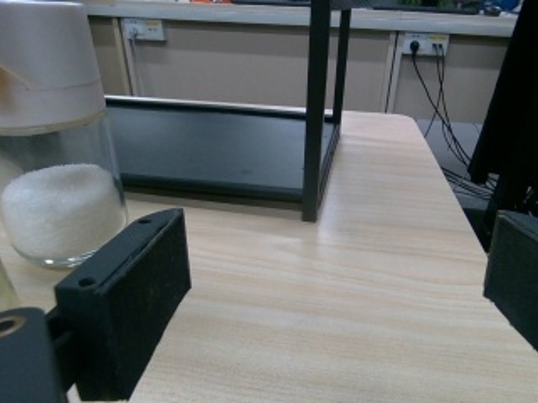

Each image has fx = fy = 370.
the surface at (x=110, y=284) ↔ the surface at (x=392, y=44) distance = 161 cm
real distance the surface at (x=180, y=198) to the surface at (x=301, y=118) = 20 cm
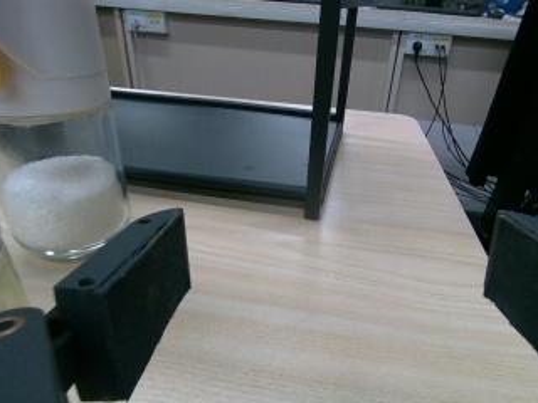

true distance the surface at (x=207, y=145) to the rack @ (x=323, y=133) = 15 cm
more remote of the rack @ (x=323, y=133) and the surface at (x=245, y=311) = the rack @ (x=323, y=133)
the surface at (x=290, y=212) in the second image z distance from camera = 26 cm
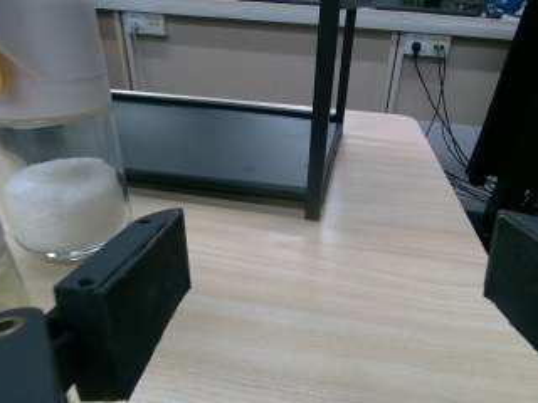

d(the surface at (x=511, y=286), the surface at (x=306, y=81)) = 162 cm
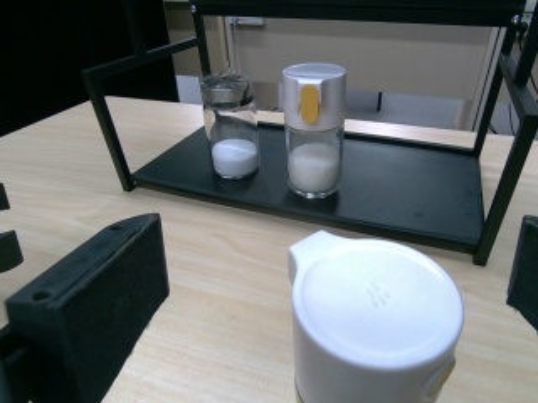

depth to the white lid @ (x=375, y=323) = 12 cm
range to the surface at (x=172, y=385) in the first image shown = 15 cm
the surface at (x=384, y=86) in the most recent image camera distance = 163 cm
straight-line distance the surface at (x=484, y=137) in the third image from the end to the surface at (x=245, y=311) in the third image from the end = 135 cm
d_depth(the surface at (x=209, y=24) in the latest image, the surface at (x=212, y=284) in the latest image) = 144 cm
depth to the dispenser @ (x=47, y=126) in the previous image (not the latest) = 17 cm
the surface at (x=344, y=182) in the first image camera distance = 31 cm
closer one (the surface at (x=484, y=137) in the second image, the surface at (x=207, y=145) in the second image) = the surface at (x=207, y=145) in the second image
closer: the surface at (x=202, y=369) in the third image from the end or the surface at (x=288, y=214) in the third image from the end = the surface at (x=202, y=369) in the third image from the end
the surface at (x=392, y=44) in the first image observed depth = 144 cm
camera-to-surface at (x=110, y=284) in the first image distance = 7 cm
